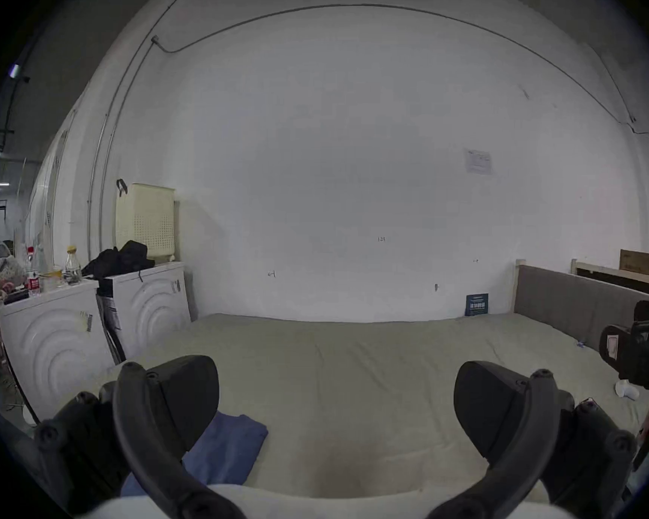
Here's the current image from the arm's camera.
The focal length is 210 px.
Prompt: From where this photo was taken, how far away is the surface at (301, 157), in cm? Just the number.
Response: 114.6

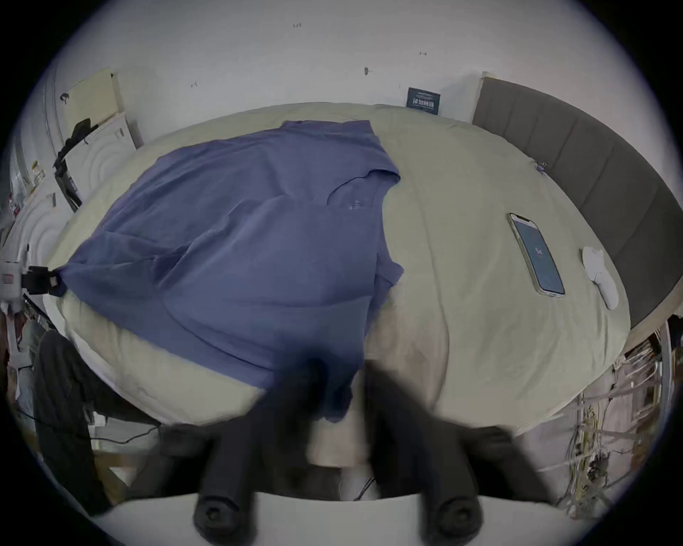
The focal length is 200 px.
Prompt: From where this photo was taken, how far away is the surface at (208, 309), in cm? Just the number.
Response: 14.6

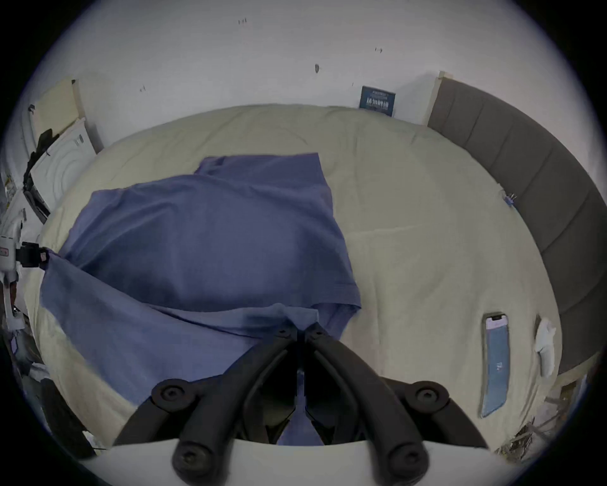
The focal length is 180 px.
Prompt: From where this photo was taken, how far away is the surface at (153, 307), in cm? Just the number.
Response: 12.4

